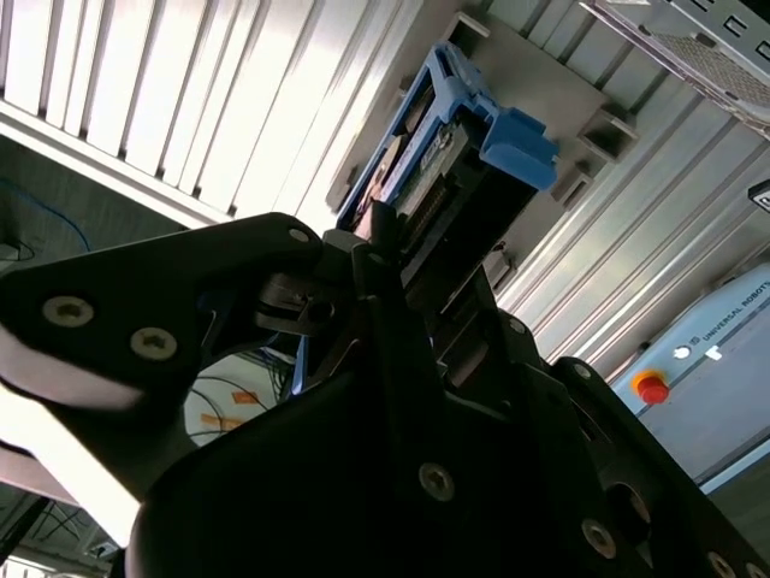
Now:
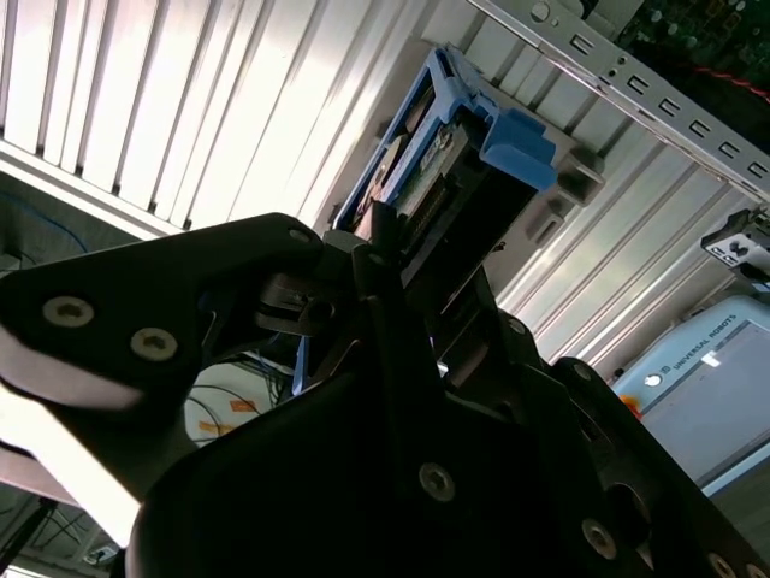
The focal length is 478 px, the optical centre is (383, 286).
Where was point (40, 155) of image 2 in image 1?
[42, 117]
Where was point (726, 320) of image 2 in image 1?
[760, 288]
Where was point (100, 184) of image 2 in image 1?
[105, 149]
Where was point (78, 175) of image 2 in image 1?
[83, 138]
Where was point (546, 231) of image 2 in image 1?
[574, 193]
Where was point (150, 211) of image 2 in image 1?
[158, 177]
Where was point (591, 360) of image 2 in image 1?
[612, 336]
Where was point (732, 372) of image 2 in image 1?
[762, 346]
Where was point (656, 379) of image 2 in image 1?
[685, 351]
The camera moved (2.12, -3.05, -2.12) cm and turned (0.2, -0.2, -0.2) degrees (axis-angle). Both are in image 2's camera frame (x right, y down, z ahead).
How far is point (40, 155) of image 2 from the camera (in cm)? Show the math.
Match in image 1: (42, 117)
Lens distortion: small
Corrected for the turn = (42, 117) rotated by (-0.2, 0.2, 0.2) degrees = (46, 118)
Shift in y = 118 - 155 = -37 px
Pixels from centre = 118 - 286 = -168 px
Depth = (focal length · move down - pixels from centre · move ahead) / shift = (478 · (-3.05) - (-168) · (-2.12)) / (-37) = (-1457.9 - 356.16) / (-37) = -1814.06 / (-37) = 49.0 cm
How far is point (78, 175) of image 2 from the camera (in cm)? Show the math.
Match in image 1: (83, 138)
Lens distortion: small
Corrected for the turn = (83, 138) rotated by (-0.2, 0.2, 0.2) degrees = (86, 139)
Shift in y = 139 - 175 = -36 px
Pixels from centre = 139 - 286 = -147 px
Depth = (focal length · move down - pixels from centre · move ahead) / shift = (478 · (-3.05) - (-147) · (-2.12)) / (-36) = (-1457.9 - 311.64) / (-36) = -1769.54 / (-36) = 49.2 cm
